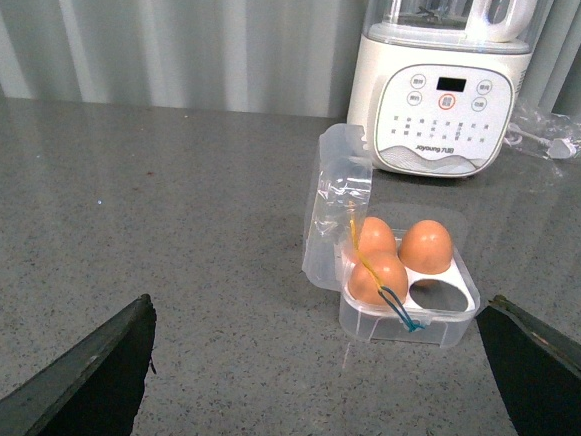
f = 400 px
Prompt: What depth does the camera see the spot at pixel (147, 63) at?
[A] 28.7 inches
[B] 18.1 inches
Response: [A]

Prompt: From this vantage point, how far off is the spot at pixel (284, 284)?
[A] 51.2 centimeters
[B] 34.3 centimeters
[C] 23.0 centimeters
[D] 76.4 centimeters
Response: [B]

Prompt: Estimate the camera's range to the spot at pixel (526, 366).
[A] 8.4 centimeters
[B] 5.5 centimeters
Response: [A]

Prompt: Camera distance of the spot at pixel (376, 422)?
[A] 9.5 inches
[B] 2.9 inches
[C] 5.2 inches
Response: [A]

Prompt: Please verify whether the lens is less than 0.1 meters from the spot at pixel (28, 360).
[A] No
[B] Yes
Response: [A]

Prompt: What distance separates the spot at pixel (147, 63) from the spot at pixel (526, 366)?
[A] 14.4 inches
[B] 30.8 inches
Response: [B]

